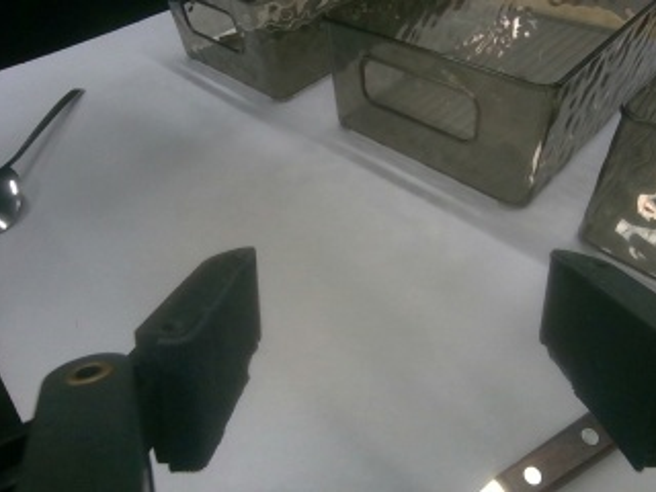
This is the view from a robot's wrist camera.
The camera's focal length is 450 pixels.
Query: What's nearer the camera in this picture, the spot at x=419, y=365 or the spot at x=404, y=212? Answer in a sentence.
Result: The spot at x=419, y=365 is in front.
Query: What's nearer the camera in this picture, the spot at x=415, y=126 or the spot at x=193, y=333? Answer in a sentence.
Result: The spot at x=193, y=333 is in front.
Query: What's nearer the camera in this picture, the spot at x=531, y=388 or the spot at x=577, y=322? Answer in a sentence.
Result: The spot at x=577, y=322 is in front.
Query: What's the distance between the spot at x=531, y=388 and the spot at x=404, y=212? Tell me briefly.
Result: 0.119 metres or so.
Query: Could you estimate how far the spot at x=91, y=310 is from the camera? Answer in a sentence.
Result: I'd estimate 0.240 metres.
Query: Could you tell me how far apart the spot at x=91, y=310 and the spot at x=415, y=126 really are? Tell me briefly.
Result: Looks like 0.207 metres.
